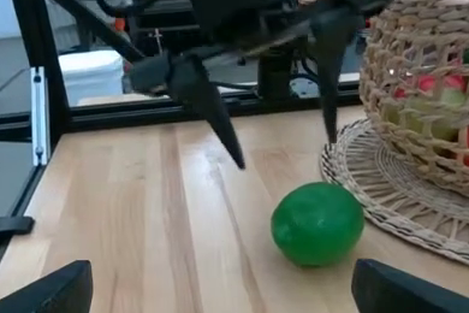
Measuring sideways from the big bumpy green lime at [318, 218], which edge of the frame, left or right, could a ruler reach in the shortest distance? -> right
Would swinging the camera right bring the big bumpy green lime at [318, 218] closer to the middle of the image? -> yes
